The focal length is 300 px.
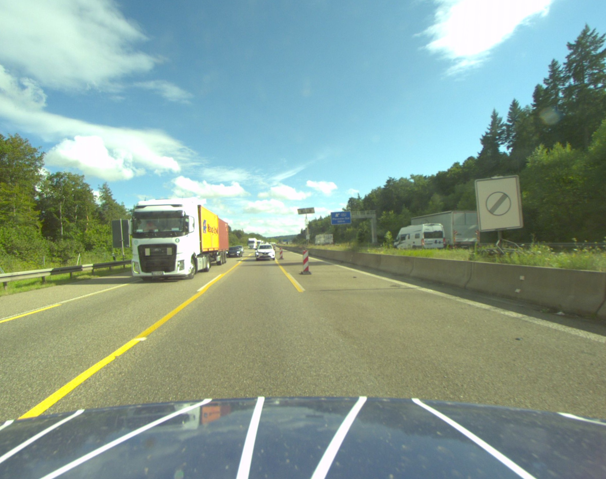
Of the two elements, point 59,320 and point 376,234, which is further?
point 376,234

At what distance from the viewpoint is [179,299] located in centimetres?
906

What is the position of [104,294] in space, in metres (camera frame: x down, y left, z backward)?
(2.01, 7.32, -10.10)

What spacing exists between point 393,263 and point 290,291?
6.78 metres

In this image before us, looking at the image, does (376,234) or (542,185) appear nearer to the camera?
(542,185)

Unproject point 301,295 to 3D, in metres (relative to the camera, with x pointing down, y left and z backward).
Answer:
(1.77, 0.12, -9.52)

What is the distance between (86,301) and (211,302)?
4.30 metres

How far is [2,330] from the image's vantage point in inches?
220

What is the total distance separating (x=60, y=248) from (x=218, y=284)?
2203 cm

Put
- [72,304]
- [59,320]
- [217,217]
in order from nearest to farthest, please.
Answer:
[59,320], [72,304], [217,217]

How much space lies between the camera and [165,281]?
541 inches

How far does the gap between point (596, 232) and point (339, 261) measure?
2266 centimetres

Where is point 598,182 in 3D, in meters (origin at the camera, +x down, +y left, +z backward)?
(-4.40, -22.61, -27.14)

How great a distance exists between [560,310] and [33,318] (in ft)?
39.3

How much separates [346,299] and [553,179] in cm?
3307

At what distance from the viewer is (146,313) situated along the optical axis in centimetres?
709

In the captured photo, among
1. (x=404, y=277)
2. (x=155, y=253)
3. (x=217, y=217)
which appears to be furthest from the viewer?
(x=217, y=217)

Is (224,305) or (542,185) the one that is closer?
(224,305)

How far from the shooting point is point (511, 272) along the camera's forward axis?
842 centimetres

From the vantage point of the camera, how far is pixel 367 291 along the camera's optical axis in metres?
10.3

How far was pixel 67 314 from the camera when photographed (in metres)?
7.04

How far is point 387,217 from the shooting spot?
71.3 m

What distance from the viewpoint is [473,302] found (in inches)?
328
